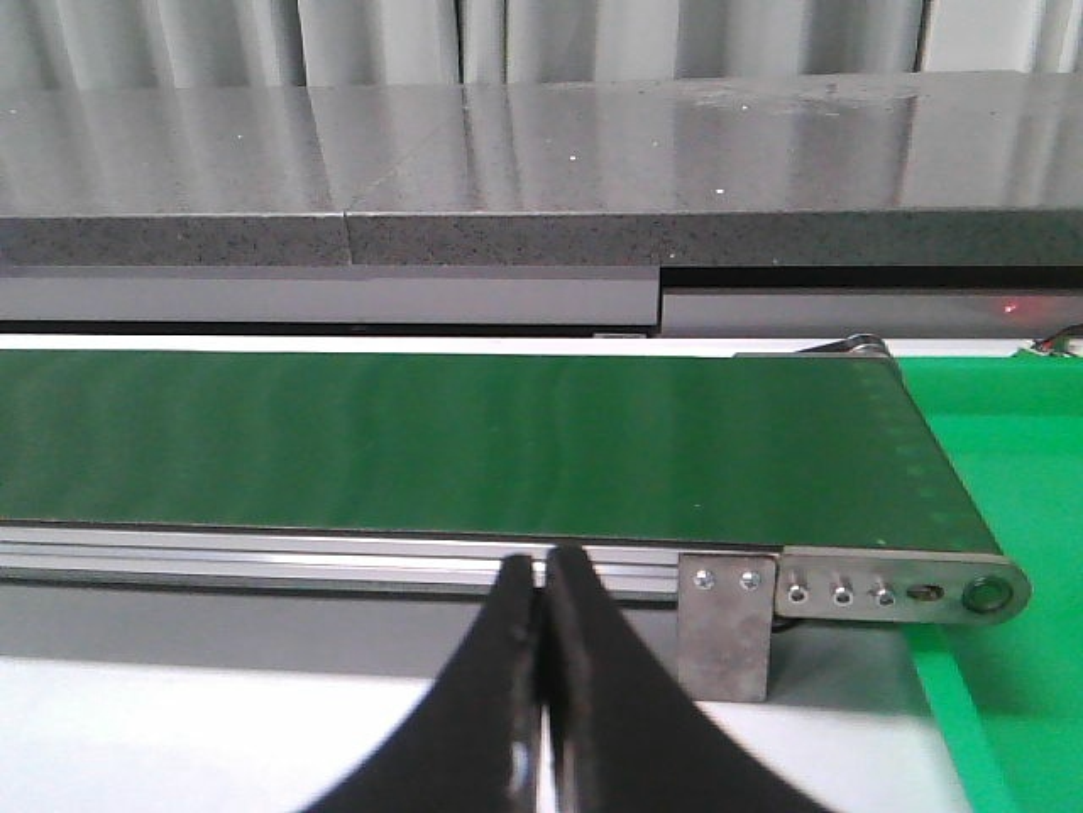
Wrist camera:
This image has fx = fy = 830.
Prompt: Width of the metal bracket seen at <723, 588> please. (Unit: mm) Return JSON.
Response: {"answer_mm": 33}

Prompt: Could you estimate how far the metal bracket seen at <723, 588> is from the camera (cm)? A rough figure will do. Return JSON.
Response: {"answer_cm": 29}

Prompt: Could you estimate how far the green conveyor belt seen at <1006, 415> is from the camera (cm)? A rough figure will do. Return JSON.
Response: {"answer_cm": 48}

